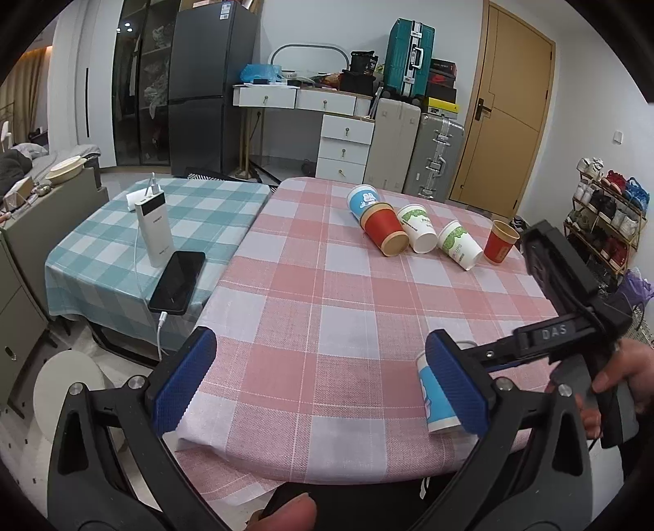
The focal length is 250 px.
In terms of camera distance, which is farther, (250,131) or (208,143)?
(250,131)

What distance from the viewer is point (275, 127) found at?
6.794 ft

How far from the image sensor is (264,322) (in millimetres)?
304

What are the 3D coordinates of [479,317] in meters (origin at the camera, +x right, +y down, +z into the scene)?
(0.266, 0.102, 0.353)

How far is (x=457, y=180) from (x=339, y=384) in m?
2.546

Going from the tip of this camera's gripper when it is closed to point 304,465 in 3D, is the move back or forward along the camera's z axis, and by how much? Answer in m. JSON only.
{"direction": "forward", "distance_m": 0.040}

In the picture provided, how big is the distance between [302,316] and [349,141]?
1630mm

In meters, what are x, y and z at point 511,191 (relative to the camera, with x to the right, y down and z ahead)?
(2.138, -0.731, 2.150)

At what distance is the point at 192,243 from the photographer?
0.558 metres

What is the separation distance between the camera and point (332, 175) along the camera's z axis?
183.1cm

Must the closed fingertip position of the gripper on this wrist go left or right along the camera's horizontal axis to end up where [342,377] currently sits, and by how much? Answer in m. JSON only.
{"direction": "right", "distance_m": 0.024}

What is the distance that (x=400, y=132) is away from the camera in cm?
155.3

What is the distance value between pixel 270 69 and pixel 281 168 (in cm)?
94.4

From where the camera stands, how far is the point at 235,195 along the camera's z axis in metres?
0.798

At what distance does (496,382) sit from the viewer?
0.065 meters

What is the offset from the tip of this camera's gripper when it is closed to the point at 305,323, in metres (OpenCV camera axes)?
(-0.020, 0.050, 0.182)

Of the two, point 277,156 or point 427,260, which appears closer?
point 427,260

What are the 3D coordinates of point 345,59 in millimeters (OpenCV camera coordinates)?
(206, -1656, 1627)

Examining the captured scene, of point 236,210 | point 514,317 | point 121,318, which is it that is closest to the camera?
point 514,317

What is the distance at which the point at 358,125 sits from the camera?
5.164 ft

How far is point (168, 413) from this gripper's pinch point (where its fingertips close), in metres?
0.088

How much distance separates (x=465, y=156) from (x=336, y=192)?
2099mm

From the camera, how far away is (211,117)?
1557mm

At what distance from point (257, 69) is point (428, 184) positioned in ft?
5.310

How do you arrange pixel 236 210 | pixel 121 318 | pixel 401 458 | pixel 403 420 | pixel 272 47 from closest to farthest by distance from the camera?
pixel 401 458, pixel 403 420, pixel 121 318, pixel 236 210, pixel 272 47

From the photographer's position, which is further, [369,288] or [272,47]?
[272,47]

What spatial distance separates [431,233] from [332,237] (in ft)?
0.634
